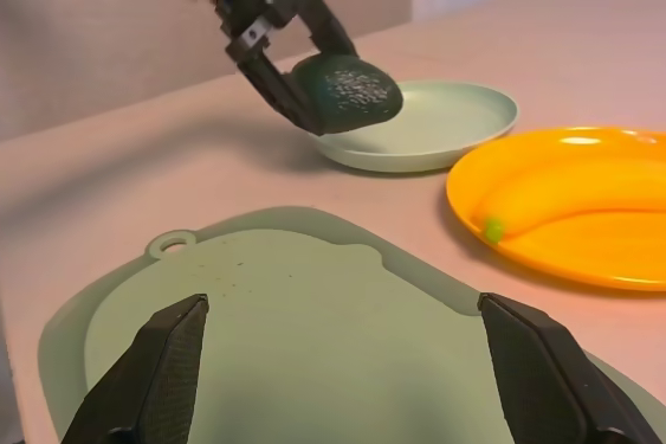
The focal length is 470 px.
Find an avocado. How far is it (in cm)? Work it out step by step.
Pixel: (354, 96)
Endpoints: (328, 54), (371, 125)
Size in the image = √((371 − 328)² + (125 − 54)²) = 83 px
Physical size ≈ 6.4 cm
Distance = focal length × physical size ÷ size in the image = 470 × 6.4 ÷ 83 = 36.2 cm
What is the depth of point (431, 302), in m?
0.264
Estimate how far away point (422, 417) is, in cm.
20.7
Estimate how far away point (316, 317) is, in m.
0.267
